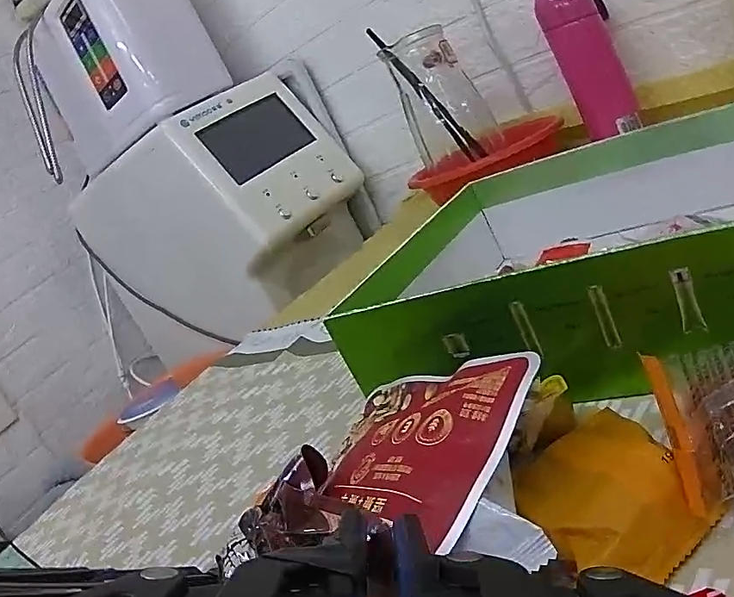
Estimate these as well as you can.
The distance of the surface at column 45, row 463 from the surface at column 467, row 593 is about 113.7 cm.
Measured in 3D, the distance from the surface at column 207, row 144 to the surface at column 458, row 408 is 67.9 cm.
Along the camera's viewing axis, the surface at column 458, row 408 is 21.0 cm out.
